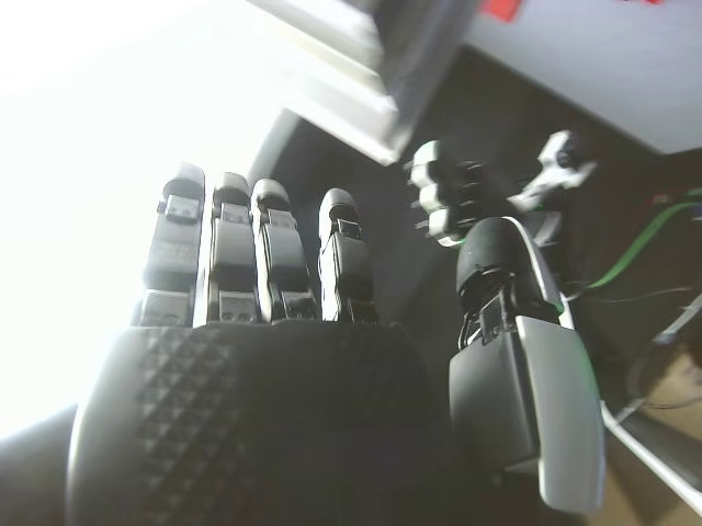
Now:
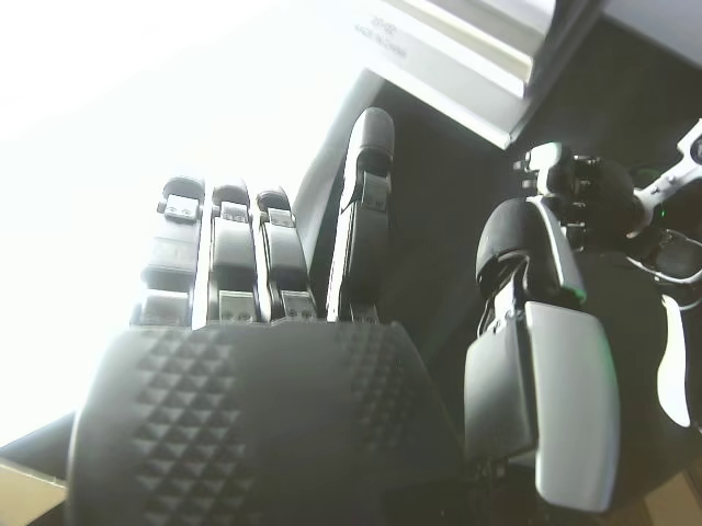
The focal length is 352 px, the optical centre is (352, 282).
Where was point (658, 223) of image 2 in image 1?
[533, 222]
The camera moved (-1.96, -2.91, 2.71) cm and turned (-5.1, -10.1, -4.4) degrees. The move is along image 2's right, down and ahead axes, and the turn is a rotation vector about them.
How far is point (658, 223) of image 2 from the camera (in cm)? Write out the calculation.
Same point in image 1: (533, 222)
Lens distortion: too large to triangulate
Estimated depth ~ 36.4 cm
